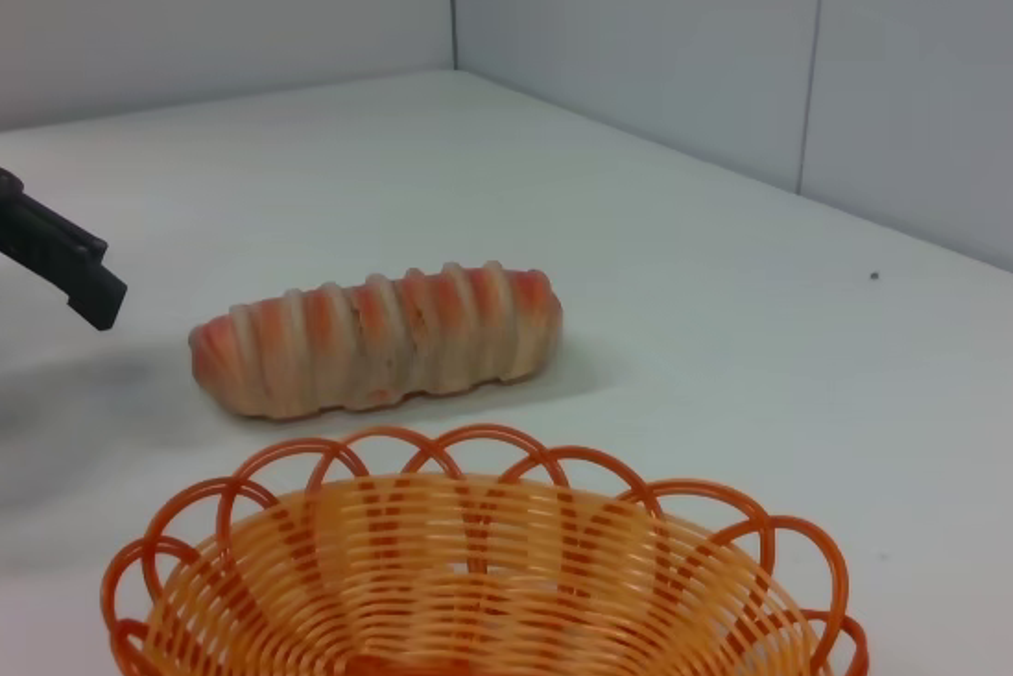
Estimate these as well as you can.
longest dimension the loaf seen at (296, 355)
Give it in meters. Tell me briefly.
=> Estimated 0.144 m.
From where this photo was taken, how far away is the basket seen at (447, 632), in meters? Tell me briefly.
=> Roughly 0.298 m.
Based on this photo, what's the distance between the basket seen at (447, 632) and the loaf seen at (296, 355), in meters? Tell me briefly.
=> Close to 0.150 m.
What's the depth to the loaf seen at (296, 355), in meters? Tell me briefly.
=> Approximately 0.413 m.
